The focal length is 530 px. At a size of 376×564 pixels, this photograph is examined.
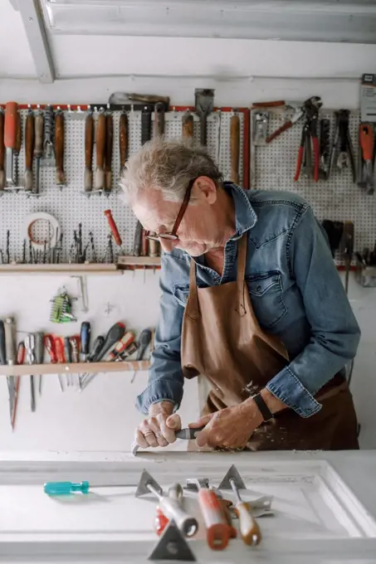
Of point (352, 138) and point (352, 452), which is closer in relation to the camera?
point (352, 452)

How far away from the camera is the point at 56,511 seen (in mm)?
1057

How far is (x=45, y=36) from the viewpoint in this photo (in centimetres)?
245

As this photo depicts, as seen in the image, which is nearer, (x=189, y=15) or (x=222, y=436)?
(x=222, y=436)

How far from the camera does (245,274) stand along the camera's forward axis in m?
1.55

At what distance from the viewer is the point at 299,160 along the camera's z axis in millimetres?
2664

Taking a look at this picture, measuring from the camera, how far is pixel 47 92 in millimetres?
2707

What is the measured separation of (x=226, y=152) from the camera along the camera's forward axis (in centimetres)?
273

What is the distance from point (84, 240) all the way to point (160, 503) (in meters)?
1.89

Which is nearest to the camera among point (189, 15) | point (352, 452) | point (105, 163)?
point (352, 452)

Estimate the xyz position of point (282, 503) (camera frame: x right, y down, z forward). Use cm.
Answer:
(20, 46, 110)

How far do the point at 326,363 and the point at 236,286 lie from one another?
1.11 ft

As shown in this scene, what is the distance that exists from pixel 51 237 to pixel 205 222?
1.45m

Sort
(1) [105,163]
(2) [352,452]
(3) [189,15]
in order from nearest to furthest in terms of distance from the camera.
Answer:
(2) [352,452], (3) [189,15], (1) [105,163]

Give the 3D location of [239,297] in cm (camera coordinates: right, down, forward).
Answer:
(15, 5, 155)

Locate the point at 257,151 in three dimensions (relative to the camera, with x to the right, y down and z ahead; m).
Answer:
(0.36, -0.68, 2.74)

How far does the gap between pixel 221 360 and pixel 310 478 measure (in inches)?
19.0

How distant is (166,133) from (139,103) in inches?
7.9

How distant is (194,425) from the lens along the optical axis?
1.38m

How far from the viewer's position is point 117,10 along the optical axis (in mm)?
1991

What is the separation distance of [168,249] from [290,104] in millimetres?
1569

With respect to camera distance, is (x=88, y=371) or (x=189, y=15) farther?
(x=88, y=371)

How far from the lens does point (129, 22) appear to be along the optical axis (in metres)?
2.08
